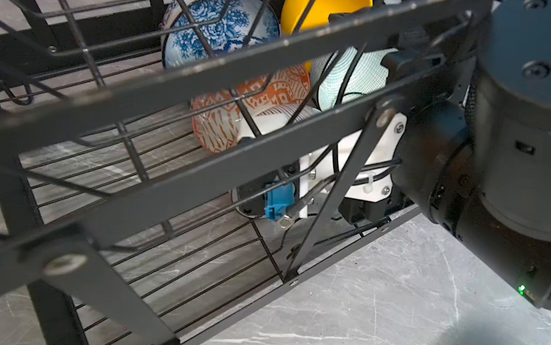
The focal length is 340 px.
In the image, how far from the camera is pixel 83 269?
4.16 inches

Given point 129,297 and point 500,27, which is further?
point 129,297

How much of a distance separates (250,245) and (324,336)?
0.108 metres

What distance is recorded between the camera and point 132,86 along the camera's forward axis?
0.256 feet

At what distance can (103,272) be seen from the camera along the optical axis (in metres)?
0.113

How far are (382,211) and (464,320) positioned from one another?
0.201 metres

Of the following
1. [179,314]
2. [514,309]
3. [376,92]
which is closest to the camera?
[376,92]

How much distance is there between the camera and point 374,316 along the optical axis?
1.030 ft

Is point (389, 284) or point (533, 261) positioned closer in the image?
point (533, 261)

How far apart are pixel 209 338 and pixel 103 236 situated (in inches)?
8.92

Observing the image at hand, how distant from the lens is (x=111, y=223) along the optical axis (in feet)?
0.324

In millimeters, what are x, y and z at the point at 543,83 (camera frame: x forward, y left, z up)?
(80, -70, 22)

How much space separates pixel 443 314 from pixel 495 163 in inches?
10.98

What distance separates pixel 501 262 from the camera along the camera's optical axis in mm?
139

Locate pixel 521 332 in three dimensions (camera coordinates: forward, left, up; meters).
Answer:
(0.316, -0.270, -0.164)

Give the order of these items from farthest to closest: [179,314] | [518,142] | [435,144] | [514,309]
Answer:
[514,309], [179,314], [435,144], [518,142]

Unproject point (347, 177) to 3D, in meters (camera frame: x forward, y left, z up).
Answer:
(0.155, -0.035, -0.002)

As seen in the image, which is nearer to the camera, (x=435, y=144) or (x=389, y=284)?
(x=435, y=144)

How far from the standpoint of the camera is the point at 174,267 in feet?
1.053

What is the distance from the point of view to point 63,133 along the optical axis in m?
0.076

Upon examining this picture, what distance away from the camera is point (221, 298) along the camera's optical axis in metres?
0.311

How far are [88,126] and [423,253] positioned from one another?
35.1 centimetres
